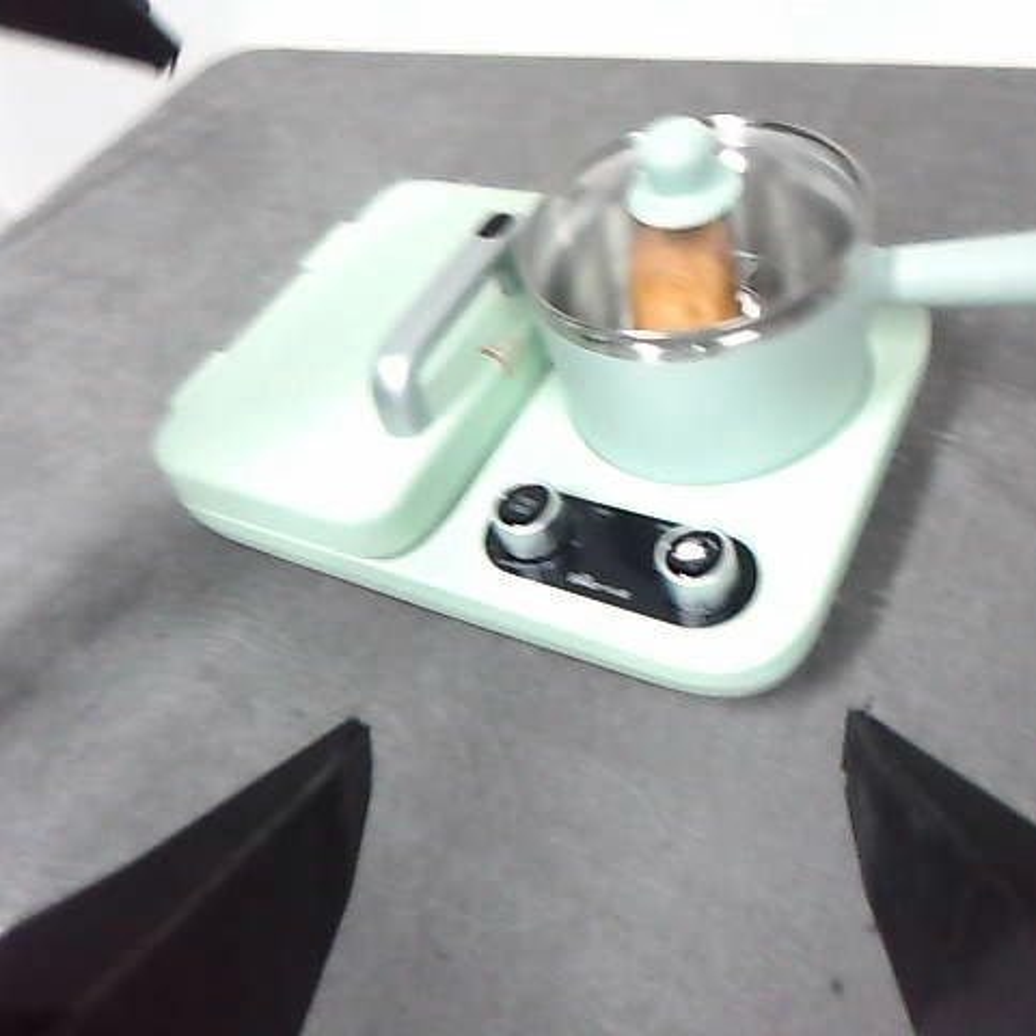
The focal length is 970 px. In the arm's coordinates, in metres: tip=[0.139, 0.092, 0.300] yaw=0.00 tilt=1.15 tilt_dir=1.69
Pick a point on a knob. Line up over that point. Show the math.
Knob: at (529, 512)
Going straight down, the gripper lands: below the picture
Error right in the picture ≈ -0.085 m
Error up in the picture ≈ 0.239 m
Picture right, in the arm's axes = (cos(yaw), sin(yaw)) = (cos(0.00), sin(0.00)) = (1.000, 0.000)
Picture up, in the arm's axes = (-sin(yaw), cos(yaw)) = (0.000, 1.000)
Move = error right × picture right + error up × picture up = -0.085 × (1.000, 0.000) + 0.239 × (0.000, 1.000) = (-0.085, 0.239) m
New position = tip + move = (0.139, 0.092) + (-0.085, 0.239) = (0.054, 0.331) m
Length of the move = √((-0.085)² + 0.239²) = 0.254 m
Lined up already (within 0.02 m)? 0.254 ≥ 0.02, so no
